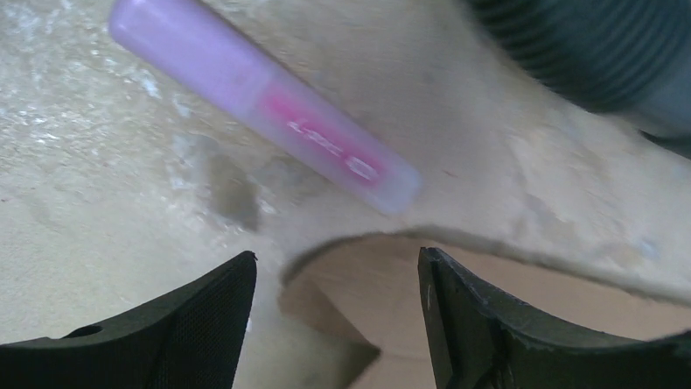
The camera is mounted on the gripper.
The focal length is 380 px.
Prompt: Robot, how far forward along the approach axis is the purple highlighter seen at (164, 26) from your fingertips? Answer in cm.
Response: 3.0 cm

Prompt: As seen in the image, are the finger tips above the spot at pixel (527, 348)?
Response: yes

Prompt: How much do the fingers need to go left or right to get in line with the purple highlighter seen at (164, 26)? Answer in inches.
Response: left by 2.0 in

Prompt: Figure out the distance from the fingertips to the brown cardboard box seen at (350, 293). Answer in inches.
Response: 1.4 in

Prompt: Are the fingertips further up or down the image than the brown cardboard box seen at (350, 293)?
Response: up

